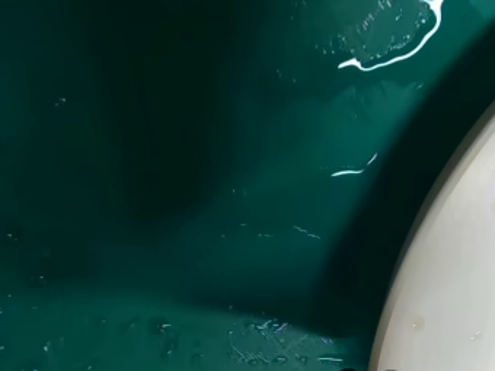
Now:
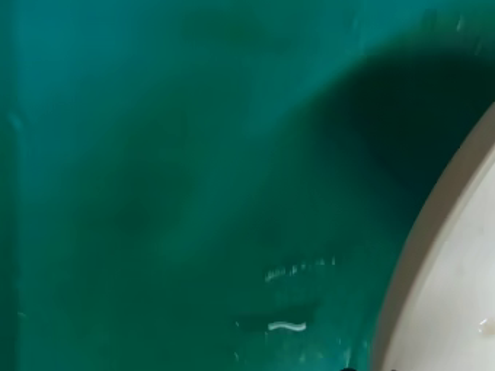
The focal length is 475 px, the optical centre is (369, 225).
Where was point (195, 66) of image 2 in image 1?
out of view
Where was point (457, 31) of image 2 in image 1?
out of view
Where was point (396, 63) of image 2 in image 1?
out of view
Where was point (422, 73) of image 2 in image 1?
out of view
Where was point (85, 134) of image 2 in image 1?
out of view
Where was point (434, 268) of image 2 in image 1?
moved
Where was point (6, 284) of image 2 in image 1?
out of view
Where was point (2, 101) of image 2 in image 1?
out of view
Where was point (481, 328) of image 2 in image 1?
moved
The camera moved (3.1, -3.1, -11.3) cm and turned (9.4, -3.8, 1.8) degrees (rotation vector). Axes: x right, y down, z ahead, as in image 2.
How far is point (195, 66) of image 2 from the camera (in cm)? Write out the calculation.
In image 1: out of view, so can't triangulate
Depth by eye ~ 17.9 cm
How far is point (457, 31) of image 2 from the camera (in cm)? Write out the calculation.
In image 1: out of view, so can't triangulate
Depth by eye ~ 19.2 cm
